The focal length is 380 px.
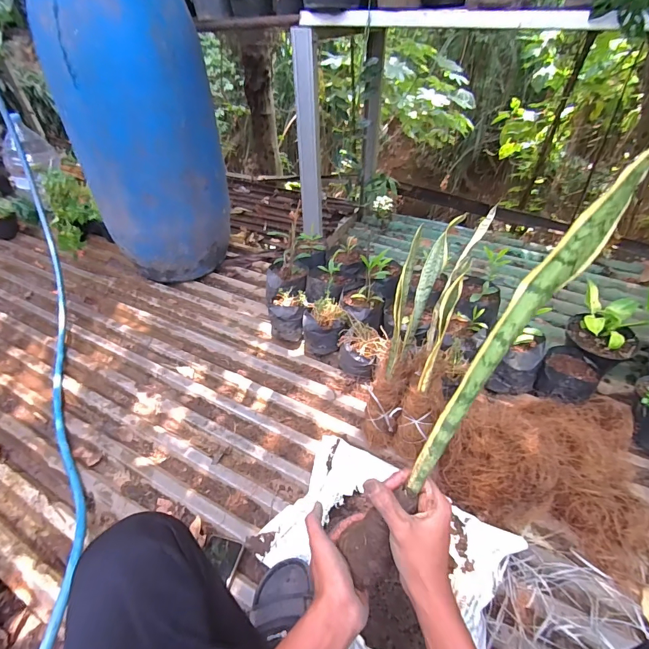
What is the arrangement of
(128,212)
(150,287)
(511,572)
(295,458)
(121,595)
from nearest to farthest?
(121,595) < (511,572) < (295,458) < (128,212) < (150,287)

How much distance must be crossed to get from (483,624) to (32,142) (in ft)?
8.057

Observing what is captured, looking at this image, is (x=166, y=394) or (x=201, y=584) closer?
(x=201, y=584)

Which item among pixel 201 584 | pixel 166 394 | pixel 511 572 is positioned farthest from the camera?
pixel 166 394

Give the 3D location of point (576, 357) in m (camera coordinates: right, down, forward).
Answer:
(0.667, 0.089, 1.007)

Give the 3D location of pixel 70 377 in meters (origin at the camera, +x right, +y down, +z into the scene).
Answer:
(-0.743, 0.156, 1.114)

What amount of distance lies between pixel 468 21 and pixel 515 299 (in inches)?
38.00

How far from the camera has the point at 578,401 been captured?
927 mm

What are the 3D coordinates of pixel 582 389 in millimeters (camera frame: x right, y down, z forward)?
(626, 159, 924)

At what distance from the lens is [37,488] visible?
86.1 centimetres

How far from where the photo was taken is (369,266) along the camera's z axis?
112.8 cm

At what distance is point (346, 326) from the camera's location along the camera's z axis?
1140mm

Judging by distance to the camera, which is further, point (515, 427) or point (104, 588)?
point (515, 427)

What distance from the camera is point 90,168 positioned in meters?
1.182

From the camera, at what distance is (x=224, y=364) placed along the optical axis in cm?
116.4

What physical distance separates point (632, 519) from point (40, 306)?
1792 mm

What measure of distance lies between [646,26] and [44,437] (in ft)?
5.341

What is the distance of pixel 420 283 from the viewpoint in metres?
0.859

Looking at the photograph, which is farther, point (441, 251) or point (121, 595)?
point (441, 251)

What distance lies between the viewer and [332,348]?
1.172 metres

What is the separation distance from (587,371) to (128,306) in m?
1.457

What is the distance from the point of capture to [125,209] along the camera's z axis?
126.3 cm

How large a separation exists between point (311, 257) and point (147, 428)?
0.713 metres
